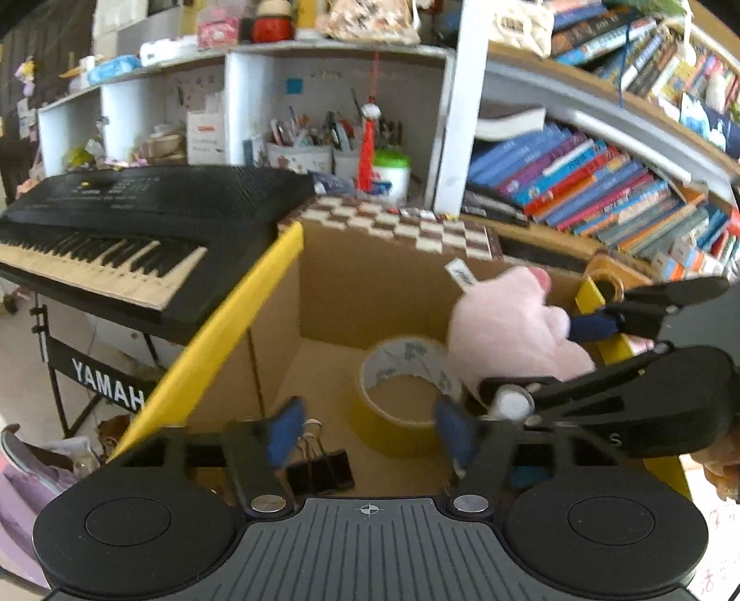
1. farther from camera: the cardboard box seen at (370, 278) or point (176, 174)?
point (176, 174)
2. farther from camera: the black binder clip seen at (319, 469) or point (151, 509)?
black binder clip seen at (319, 469)
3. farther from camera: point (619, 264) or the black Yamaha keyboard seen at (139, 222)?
black Yamaha keyboard seen at (139, 222)
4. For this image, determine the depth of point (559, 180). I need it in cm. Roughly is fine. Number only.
51
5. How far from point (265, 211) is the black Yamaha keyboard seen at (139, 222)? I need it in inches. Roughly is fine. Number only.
8
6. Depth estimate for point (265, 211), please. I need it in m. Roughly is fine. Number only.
0.45
